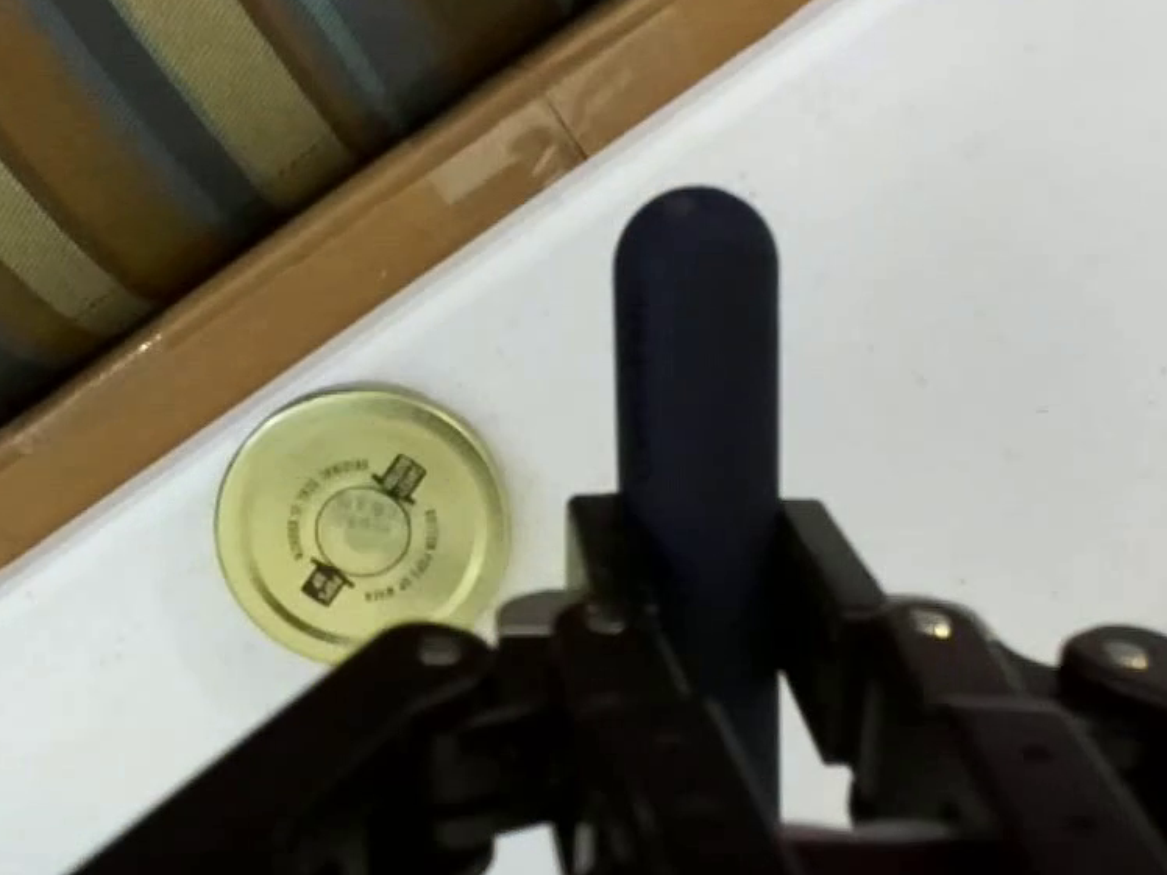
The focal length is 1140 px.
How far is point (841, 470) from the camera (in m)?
0.271
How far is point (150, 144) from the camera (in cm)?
30.0
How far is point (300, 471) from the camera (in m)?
0.259
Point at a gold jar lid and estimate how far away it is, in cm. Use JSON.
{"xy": [364, 498], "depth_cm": 26.0}
